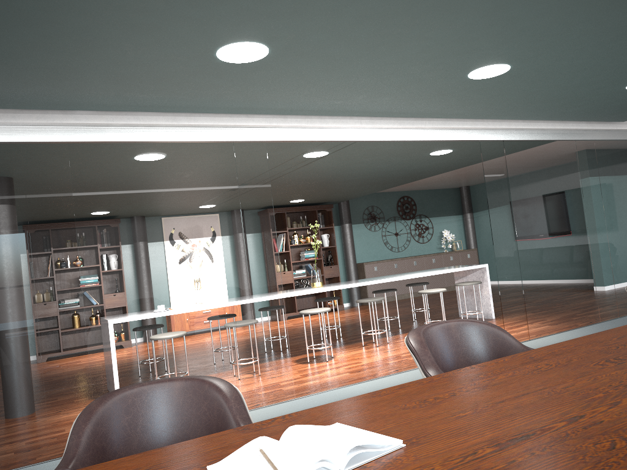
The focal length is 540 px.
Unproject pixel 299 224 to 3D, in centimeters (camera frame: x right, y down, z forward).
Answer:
(-25, -20, 994)

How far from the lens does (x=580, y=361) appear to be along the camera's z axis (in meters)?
1.34

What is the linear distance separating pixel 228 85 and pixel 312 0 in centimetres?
100

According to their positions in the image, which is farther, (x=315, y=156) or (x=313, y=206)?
(x=313, y=206)

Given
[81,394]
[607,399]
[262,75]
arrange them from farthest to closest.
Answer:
[81,394] > [262,75] > [607,399]

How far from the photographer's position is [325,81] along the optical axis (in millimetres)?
3109

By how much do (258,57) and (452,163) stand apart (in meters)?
4.88

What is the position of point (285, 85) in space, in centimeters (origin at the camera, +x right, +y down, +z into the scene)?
(-16, -86, 310)

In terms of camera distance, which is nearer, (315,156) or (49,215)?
(49,215)

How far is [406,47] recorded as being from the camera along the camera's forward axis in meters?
2.73

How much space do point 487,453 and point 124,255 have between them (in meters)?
2.83

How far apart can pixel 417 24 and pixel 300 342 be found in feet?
16.2

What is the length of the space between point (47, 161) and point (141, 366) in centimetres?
132

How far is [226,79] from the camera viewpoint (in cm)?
290

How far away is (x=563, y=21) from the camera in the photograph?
264 centimetres

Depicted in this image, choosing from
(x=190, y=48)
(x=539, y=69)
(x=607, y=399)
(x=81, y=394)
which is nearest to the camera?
(x=607, y=399)

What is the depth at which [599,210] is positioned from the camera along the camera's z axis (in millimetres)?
5379

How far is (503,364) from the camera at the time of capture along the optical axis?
55.1 inches

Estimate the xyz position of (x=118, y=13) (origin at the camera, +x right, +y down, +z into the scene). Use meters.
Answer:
(-0.73, -0.83, 2.04)

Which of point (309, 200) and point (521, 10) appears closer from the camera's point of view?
point (521, 10)

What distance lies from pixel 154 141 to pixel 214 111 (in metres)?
0.42

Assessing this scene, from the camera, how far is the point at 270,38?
2.43 meters

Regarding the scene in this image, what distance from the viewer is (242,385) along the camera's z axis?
3544 millimetres
